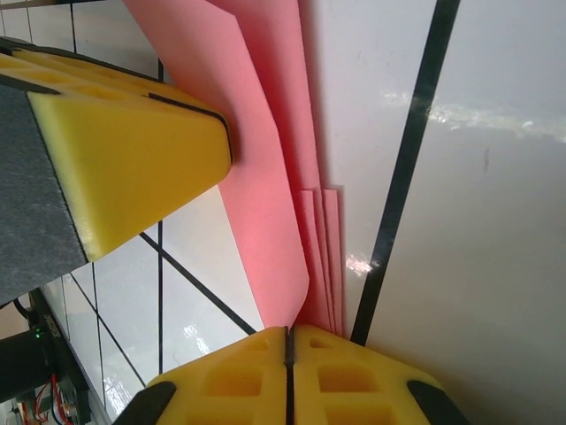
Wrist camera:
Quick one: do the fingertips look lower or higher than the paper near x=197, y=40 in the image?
lower
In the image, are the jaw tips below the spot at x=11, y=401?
no
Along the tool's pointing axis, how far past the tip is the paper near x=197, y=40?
3.8 centimetres
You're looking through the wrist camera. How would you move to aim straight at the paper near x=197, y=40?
2.5 centimetres to the left / 7.3 centimetres up
